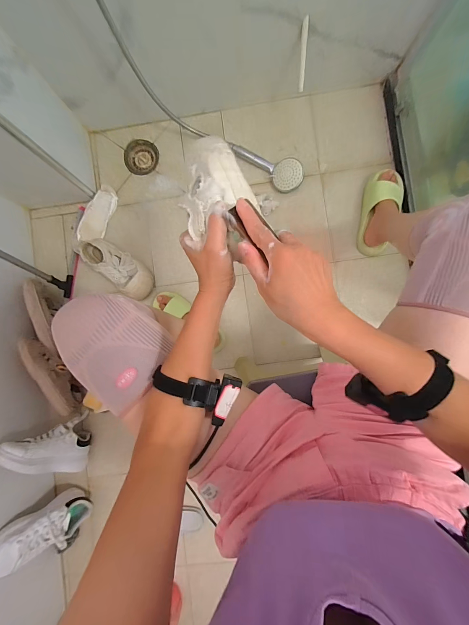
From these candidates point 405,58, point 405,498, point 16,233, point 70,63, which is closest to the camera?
point 405,498

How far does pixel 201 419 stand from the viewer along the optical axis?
0.365m

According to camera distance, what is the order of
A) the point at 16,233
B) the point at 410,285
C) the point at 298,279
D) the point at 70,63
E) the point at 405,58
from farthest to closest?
the point at 16,233 → the point at 405,58 → the point at 70,63 → the point at 410,285 → the point at 298,279

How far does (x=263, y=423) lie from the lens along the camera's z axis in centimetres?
43.5

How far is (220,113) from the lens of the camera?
0.867 m

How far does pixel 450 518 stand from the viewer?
34.3 cm

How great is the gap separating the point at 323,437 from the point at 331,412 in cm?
7.4

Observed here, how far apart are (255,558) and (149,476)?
132 millimetres

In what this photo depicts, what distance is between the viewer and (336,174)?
0.839 m

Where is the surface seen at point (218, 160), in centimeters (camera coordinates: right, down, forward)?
(-2.3, -21.7, 37.3)

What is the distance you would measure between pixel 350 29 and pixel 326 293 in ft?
2.819

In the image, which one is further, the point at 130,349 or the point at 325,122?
the point at 325,122

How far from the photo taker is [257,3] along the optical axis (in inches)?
24.54

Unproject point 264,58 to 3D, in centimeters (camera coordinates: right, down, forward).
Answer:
(8.2, -70.7, 72.6)

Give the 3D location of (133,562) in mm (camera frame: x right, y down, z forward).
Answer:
(-86, 213, 223)

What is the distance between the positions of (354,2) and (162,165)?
65.3 cm

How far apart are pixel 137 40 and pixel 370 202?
2.450ft

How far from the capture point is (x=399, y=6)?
629 mm

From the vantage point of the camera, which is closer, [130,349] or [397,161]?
[130,349]

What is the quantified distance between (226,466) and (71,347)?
284 mm

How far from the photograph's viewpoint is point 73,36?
642 mm

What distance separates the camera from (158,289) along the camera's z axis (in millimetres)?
861

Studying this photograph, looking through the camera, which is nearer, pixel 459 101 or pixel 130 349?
pixel 130 349
